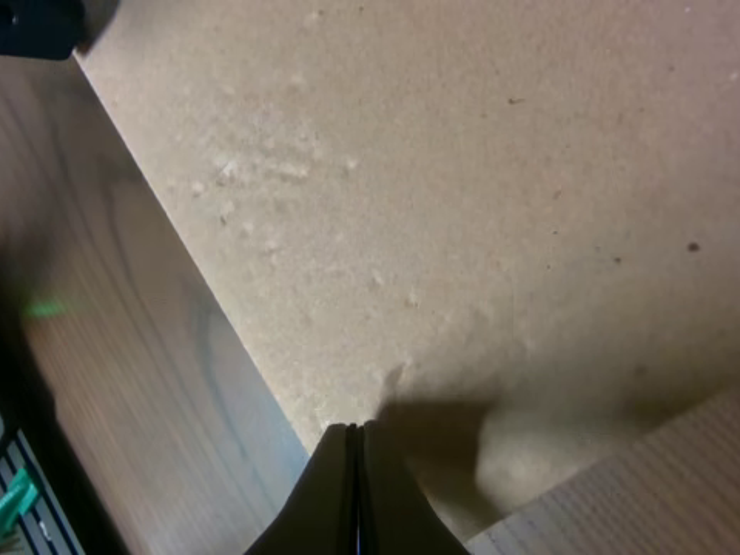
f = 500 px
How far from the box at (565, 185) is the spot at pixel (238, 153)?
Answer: 73 mm
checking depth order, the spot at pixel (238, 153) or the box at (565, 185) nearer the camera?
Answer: The box at (565, 185)
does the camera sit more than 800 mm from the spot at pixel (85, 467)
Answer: No
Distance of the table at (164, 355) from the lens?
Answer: 290 mm
